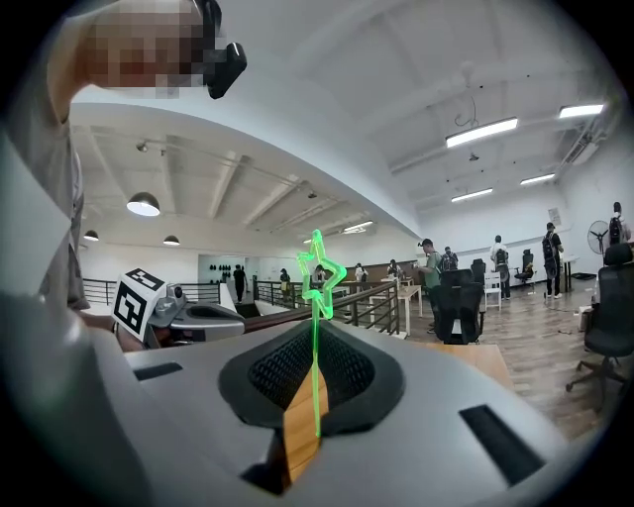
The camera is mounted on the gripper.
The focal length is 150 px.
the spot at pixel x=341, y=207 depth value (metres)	4.76
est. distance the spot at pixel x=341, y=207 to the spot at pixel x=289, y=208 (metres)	1.72
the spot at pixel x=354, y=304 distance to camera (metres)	1.35
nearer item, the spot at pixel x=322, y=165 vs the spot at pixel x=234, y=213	spot at pixel x=322, y=165
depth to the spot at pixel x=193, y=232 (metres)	4.88
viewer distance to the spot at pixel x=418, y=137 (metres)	2.06
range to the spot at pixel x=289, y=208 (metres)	4.90
